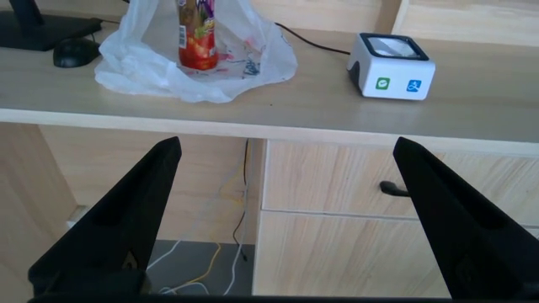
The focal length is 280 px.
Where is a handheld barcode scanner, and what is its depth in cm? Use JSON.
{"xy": [392, 67], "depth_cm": 37.5}
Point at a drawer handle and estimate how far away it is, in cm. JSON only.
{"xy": [388, 186], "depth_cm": 37.2}
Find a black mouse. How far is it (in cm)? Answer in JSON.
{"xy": [76, 53], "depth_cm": 42.9}
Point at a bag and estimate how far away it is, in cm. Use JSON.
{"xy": [137, 71], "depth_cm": 30.7}
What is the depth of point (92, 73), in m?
0.411
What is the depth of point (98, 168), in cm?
98.7
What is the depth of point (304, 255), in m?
0.485
